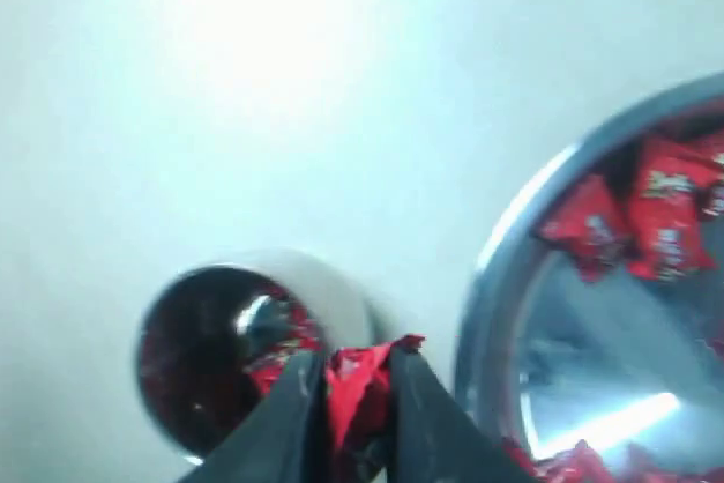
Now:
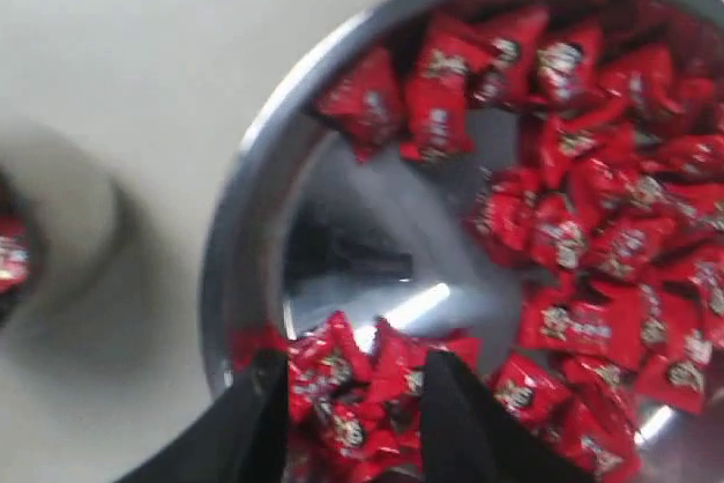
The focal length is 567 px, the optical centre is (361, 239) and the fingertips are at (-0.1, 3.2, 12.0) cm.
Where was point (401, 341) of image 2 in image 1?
[662, 479]
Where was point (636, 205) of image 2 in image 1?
out of view
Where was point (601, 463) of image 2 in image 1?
out of view
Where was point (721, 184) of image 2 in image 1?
out of view
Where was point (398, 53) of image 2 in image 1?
[613, 178]
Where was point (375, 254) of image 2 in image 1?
[612, 374]
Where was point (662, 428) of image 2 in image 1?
out of view
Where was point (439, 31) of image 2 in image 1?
[653, 154]
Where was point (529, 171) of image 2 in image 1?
out of view
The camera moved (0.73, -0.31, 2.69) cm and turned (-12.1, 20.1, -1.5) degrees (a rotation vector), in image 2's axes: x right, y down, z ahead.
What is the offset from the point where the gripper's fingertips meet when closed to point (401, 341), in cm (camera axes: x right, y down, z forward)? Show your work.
Same point in image 1: (662, 479)
Lens distortion: too large to triangulate
Estimated depth: about 22.0 cm
Right of the camera = (x - centre x) * depth / focal length = (401 - 361) * 22.0 / 567 = 1.6 cm
Down from the camera = (y - centre y) * depth / focal length = (341 - 239) * 22.0 / 567 = 4.0 cm
From the fingertips = (right, down, depth) - fingertips = (1.6, 4.0, 22.0) - (-0.1, 3.2, 12.0) = (1.7, 0.8, 10.0) cm
Between the fingers? no
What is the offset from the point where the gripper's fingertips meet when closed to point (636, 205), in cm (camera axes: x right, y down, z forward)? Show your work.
Same point in image 1: out of view, so can't triangulate
Estimated depth: about 22.0 cm
Right of the camera = (x - centre x) * depth / focal length = (636 - 361) * 22.0 / 567 = 10.7 cm
Down from the camera = (y - centre y) * depth / focal length = (205 - 239) * 22.0 / 567 = -1.3 cm
From the fingertips = (right, down, depth) - fingertips = (10.7, -1.3, 22.0) - (-0.1, 3.2, 12.0) = (10.8, -4.5, 10.0) cm
Between the fingers? no
